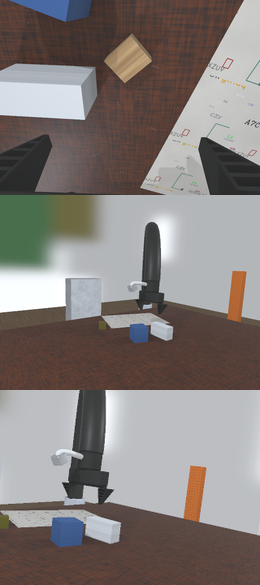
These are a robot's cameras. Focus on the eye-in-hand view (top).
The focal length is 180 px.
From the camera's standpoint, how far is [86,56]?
6.96 inches

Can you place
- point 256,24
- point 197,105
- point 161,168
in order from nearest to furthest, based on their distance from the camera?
point 256,24, point 197,105, point 161,168

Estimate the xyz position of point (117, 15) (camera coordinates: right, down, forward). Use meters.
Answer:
(-0.011, -0.074, 0.157)

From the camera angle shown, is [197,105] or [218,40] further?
[197,105]

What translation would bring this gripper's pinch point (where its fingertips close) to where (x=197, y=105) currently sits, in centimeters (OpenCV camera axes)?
(7.9, -2.1, 7.3)

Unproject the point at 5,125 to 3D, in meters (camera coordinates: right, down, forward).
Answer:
(-0.160, 0.036, 0.226)

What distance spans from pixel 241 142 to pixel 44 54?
0.802 feet

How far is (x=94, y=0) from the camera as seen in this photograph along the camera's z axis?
0.153m

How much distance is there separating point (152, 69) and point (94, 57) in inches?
2.37

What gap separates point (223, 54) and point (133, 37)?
0.088 meters

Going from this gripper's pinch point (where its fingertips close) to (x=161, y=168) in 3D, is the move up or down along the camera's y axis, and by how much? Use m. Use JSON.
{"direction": "down", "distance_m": 0.068}

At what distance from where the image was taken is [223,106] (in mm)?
193

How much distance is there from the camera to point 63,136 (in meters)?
0.228

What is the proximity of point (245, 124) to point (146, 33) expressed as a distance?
15.2cm

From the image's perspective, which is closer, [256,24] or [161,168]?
[256,24]

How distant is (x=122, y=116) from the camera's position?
0.207 metres

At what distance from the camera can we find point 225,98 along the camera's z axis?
188 millimetres

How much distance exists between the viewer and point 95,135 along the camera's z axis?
0.224m

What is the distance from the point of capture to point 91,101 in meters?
0.173

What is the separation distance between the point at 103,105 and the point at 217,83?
12.4 cm

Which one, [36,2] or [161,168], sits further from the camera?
[161,168]

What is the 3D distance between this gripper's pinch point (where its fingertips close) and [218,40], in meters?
0.126

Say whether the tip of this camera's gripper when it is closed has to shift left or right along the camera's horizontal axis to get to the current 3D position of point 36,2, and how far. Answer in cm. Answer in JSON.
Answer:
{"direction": "left", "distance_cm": 5.4}

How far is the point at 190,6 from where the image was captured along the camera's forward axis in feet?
0.494

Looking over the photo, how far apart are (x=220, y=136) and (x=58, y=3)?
0.695ft

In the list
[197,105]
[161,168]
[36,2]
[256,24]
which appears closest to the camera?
[36,2]

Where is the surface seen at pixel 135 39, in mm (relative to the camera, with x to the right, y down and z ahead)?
(5, -51, 156)
